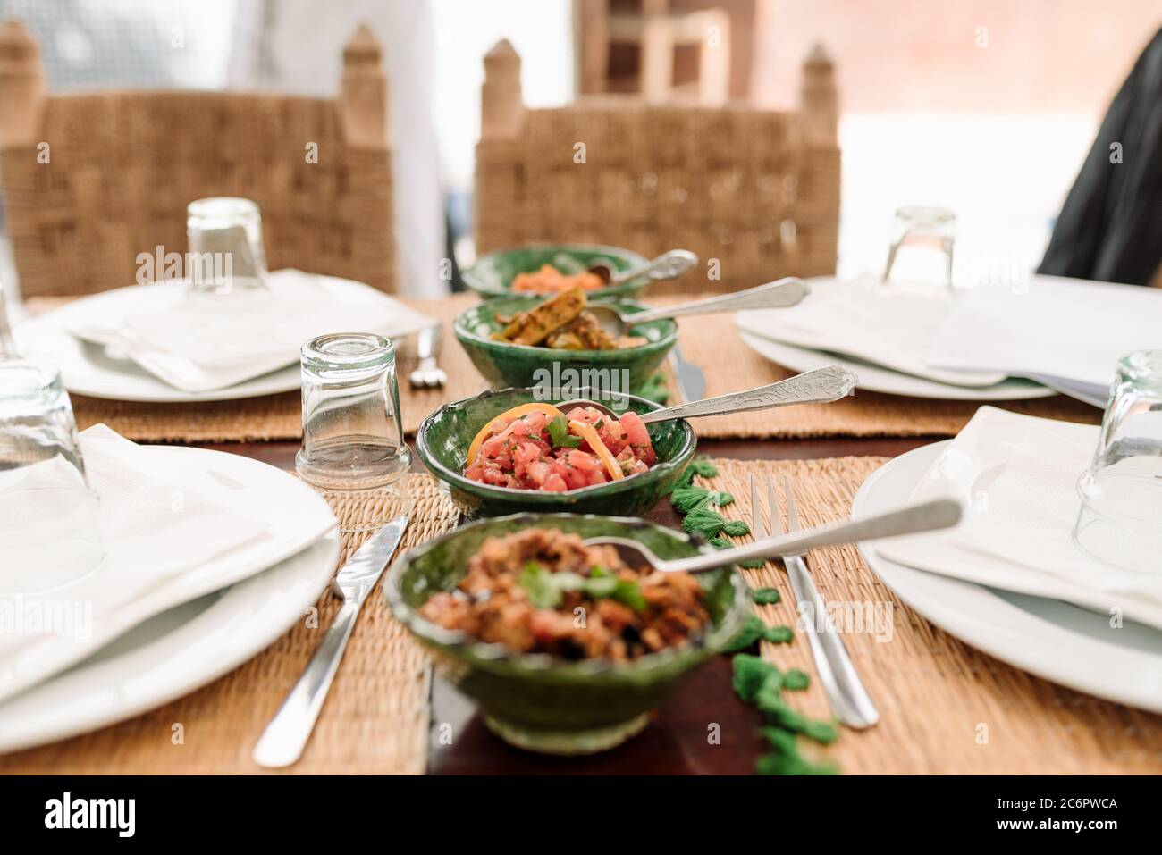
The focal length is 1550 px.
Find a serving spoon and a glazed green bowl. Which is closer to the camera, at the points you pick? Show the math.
Serving spoon: pixel (803, 537), depth ≈ 65.6 cm
Glazed green bowl: pixel (551, 681), depth ≈ 58.7 cm
Depths: 58.7 < 65.6
Answer: glazed green bowl
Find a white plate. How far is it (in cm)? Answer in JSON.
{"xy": [129, 373], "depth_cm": 92.0}
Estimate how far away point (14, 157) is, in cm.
119.2
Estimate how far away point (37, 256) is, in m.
1.224
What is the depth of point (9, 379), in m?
0.699
